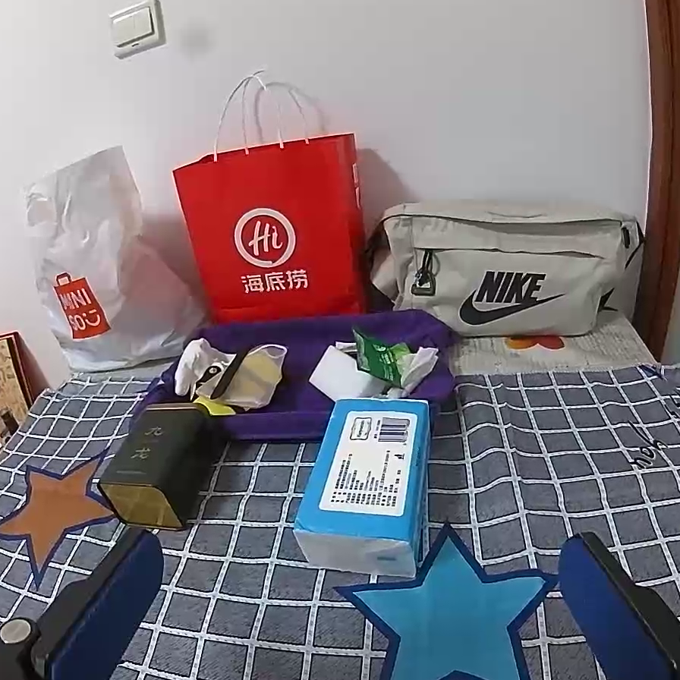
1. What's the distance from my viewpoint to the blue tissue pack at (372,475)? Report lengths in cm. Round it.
36cm
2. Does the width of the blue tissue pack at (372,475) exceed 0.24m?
No
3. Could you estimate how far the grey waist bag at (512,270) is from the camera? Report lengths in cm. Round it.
57cm
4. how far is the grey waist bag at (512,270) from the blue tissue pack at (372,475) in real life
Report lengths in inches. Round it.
14in
